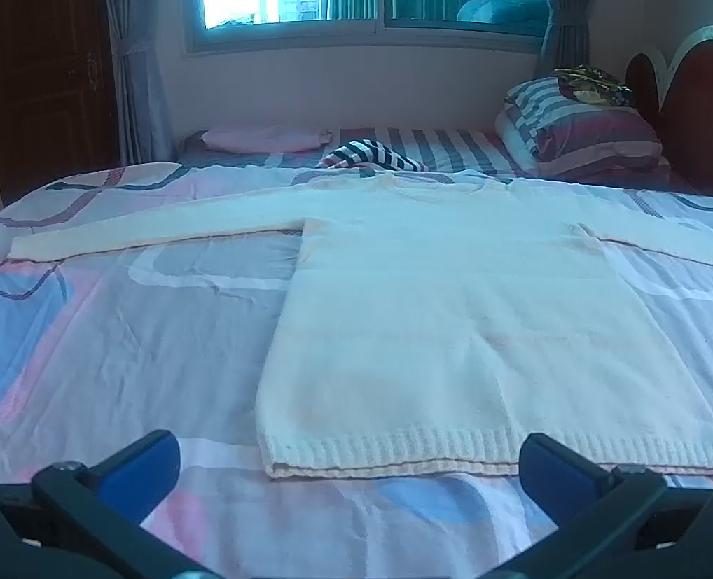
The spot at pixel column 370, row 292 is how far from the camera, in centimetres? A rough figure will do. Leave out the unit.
50
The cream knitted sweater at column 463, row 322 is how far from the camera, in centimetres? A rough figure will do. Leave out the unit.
46
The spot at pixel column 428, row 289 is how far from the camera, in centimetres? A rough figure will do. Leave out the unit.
51
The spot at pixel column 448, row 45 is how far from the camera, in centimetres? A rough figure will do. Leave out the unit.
205
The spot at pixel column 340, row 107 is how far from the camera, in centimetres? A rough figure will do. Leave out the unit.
217
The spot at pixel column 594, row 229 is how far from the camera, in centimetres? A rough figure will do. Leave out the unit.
65
